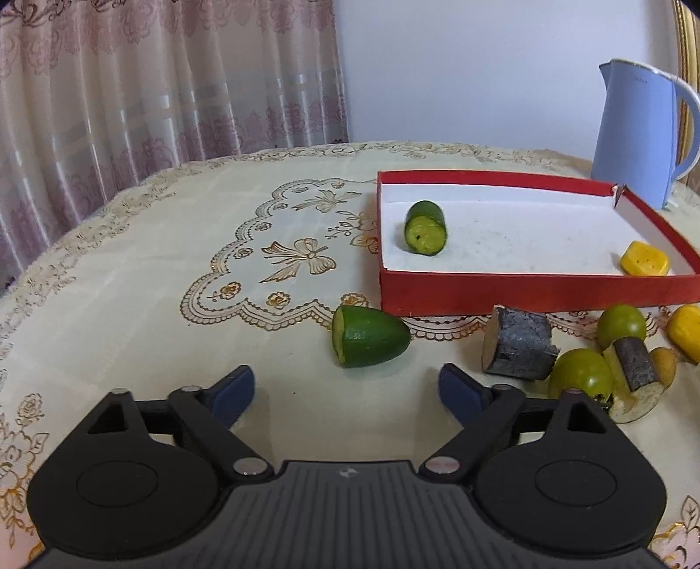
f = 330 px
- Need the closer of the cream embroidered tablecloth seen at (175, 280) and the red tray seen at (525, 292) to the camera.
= red tray
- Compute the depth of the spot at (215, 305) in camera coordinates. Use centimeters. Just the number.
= 22.7
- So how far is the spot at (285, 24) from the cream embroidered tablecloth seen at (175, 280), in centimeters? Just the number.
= 112.2
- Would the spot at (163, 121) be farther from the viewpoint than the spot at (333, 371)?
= yes
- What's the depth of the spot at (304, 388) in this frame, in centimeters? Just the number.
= 16.3
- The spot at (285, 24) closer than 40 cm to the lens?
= no
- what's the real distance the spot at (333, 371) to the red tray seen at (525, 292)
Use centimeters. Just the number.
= 12.3
